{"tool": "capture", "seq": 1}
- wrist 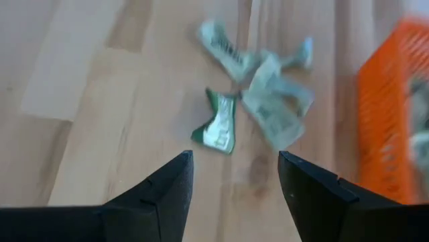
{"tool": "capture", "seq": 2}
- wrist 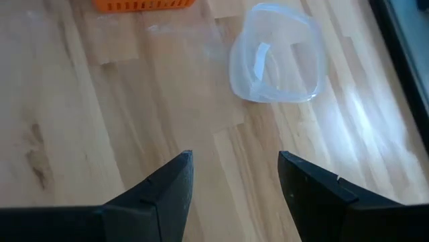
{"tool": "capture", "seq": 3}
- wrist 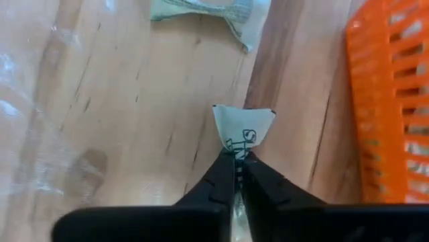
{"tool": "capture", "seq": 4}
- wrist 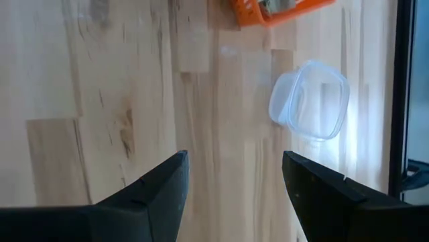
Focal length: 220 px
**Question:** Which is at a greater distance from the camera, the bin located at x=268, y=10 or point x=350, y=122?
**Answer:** point x=350, y=122

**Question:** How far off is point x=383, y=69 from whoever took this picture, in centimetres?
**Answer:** 38.6 cm

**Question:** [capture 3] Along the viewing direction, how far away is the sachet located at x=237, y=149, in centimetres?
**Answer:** 10.1 cm

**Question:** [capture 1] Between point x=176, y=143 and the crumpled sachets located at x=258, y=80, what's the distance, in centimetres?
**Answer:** 9.2 cm

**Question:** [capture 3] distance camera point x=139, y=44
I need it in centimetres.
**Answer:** 10.1 cm

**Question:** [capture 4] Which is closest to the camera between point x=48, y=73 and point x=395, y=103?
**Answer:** point x=48, y=73

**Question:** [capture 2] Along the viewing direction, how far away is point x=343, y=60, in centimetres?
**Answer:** 29.9 cm

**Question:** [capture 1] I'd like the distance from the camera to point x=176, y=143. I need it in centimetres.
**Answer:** 18.4 cm

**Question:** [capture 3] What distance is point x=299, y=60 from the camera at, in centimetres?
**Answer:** 11.3 cm

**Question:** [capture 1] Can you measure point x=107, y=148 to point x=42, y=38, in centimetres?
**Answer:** 12.2 cm

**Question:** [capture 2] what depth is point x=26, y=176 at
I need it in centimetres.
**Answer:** 15.8 cm

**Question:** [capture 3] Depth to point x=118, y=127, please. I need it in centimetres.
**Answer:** 10.0 cm

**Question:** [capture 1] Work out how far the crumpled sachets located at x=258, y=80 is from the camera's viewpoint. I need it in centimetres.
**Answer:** 20.1 cm

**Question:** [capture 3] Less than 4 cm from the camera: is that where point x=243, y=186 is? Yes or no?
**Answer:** no

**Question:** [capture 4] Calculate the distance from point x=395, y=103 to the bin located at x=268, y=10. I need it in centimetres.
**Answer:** 32.6 cm

